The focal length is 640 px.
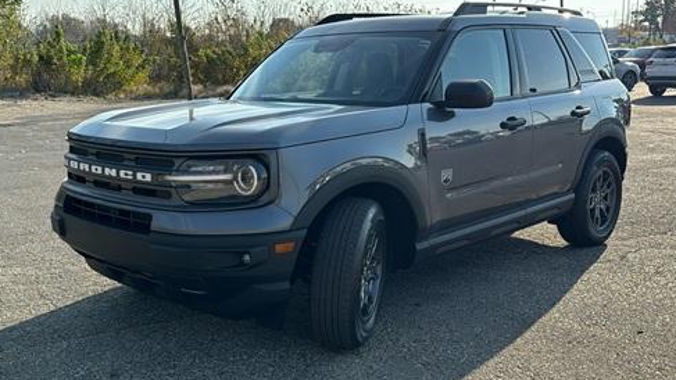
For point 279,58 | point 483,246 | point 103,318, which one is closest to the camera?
point 103,318

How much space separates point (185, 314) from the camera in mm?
4018

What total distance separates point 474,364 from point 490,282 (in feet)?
4.43

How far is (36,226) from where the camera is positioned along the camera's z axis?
602 cm

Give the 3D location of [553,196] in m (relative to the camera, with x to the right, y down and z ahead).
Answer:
(1.63, 0.05, 4.98)

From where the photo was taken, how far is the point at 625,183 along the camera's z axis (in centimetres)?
823

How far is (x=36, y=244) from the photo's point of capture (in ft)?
17.9

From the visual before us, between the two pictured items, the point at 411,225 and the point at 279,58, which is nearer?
the point at 411,225

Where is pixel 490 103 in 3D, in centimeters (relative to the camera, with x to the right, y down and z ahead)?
(88, -50, 378)

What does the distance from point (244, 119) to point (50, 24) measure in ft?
84.1

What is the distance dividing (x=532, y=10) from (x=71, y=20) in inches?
976

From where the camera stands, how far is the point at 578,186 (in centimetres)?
528

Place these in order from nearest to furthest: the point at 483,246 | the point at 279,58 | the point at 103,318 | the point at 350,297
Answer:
the point at 350,297
the point at 103,318
the point at 279,58
the point at 483,246

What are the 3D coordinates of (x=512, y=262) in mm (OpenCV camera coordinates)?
(1380, 577, 5168)

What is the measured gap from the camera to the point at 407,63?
13.1ft

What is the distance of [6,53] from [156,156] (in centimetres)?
2362

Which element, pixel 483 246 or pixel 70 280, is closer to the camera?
pixel 70 280

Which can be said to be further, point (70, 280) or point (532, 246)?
point (532, 246)

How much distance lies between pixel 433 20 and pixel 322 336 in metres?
2.14

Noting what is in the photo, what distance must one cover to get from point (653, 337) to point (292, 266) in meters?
2.18

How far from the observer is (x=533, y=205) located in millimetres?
4755

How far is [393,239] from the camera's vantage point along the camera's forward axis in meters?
3.91

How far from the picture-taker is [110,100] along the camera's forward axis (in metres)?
22.2
